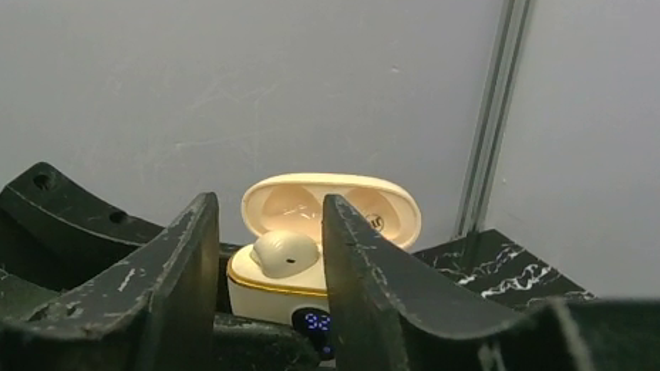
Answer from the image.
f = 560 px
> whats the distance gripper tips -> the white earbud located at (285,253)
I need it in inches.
0.6 inches.
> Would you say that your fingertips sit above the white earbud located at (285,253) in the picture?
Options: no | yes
yes
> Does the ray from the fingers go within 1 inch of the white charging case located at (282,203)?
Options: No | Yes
Yes
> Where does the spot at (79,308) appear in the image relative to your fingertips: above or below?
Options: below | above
below
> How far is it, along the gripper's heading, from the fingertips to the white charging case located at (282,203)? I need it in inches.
0.4 inches.
